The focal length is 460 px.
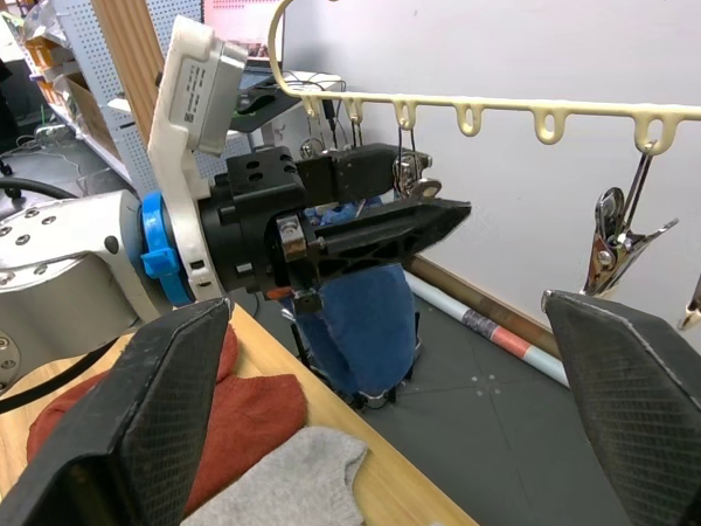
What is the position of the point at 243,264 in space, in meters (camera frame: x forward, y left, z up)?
(0.189, 0.044, -0.001)

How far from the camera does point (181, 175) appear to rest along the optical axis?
17.1 cm

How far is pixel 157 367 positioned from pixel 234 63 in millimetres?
125

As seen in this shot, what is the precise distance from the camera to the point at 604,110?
0.521 feet

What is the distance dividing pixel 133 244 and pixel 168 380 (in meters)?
0.126

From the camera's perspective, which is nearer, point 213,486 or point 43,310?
point 43,310

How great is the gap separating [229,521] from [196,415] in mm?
286

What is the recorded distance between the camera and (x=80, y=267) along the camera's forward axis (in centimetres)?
16.8

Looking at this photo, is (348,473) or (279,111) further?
(279,111)

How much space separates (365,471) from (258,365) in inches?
5.37

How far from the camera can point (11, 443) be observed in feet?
1.208

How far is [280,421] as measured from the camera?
370mm

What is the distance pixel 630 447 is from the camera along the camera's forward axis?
0.075m

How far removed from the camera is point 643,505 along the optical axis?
0.236 feet

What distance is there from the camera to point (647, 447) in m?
0.071

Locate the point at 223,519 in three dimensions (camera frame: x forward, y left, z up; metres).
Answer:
(0.319, 0.089, -0.179)

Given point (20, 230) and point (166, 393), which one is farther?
point (20, 230)
